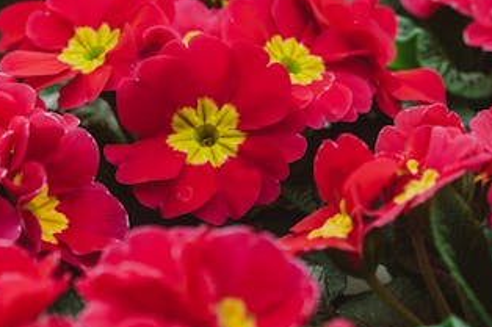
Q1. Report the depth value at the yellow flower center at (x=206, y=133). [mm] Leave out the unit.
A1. 546

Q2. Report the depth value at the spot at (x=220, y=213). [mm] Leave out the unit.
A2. 538

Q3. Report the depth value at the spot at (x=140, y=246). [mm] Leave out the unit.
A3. 456

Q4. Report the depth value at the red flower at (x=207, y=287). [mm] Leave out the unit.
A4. 451

